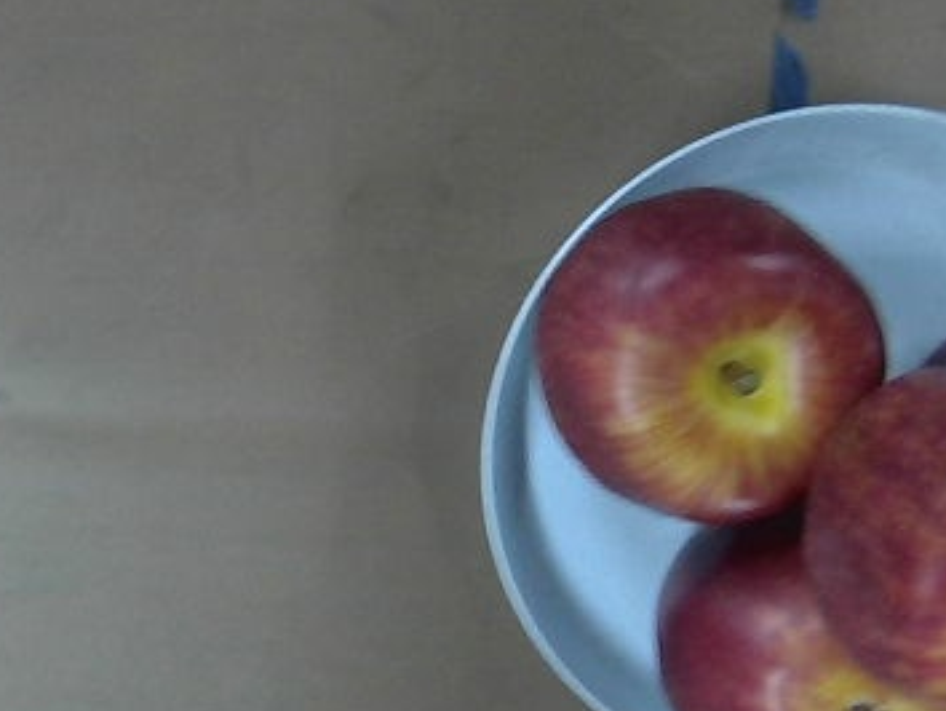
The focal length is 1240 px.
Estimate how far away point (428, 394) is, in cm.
34.2
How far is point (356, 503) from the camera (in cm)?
34.8
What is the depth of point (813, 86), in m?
0.323
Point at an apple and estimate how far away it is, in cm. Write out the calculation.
Pixel: (706, 340)
Endpoints: (604, 481), (793, 219)
Apparent span = sqrt((793 - 604)**2 + (481 - 219)**2) = 323 px
True span ~ 7.1 cm
Distance from the camera = focal length * true span / apparent span = 1240 * 7.1 / 323 = 27.3 cm
